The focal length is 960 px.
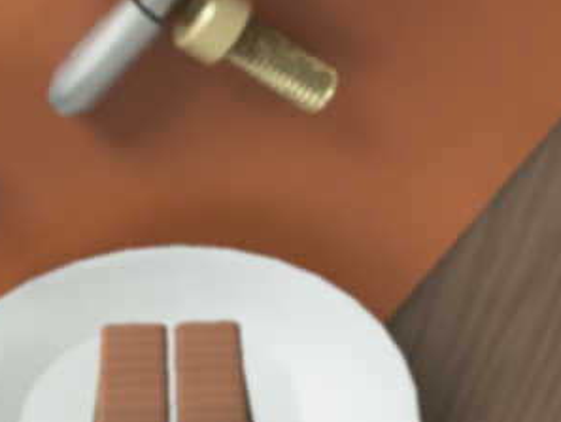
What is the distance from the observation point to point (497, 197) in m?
0.363

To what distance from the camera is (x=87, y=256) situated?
34.0cm

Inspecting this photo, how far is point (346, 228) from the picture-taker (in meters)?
0.355

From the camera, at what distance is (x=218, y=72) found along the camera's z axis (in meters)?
0.314

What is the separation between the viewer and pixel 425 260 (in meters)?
0.369
